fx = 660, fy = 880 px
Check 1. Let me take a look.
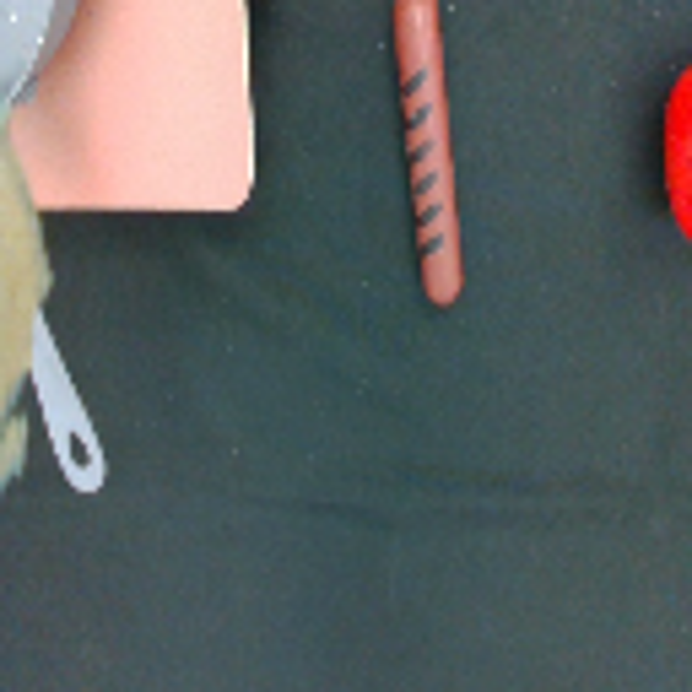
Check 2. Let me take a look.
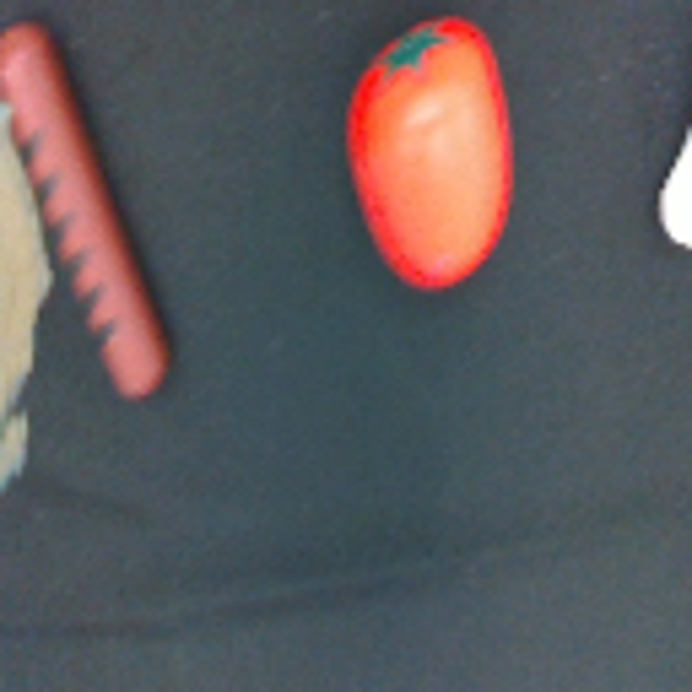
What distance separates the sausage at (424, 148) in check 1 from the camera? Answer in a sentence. I'd say 11.7 inches.
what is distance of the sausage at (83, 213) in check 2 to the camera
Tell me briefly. About 9.4 inches.
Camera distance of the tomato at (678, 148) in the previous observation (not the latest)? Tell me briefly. 11.2 inches.
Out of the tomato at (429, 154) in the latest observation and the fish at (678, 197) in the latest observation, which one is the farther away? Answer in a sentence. The more distant is the fish.
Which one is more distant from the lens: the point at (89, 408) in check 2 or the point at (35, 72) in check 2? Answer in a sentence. The farther one is the point at (89, 408) in check 2.
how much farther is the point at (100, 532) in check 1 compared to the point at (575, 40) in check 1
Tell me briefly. Estimated 3.0 inches.
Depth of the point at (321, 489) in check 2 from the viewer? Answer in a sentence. It's 11.9 inches away.
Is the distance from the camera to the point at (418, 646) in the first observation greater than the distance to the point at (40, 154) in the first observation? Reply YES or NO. YES
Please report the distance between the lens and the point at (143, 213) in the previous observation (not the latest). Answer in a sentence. It's 12.7 inches away.
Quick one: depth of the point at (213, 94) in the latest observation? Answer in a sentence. The point at (213, 94) in the latest observation sits about 9.5 inches away.
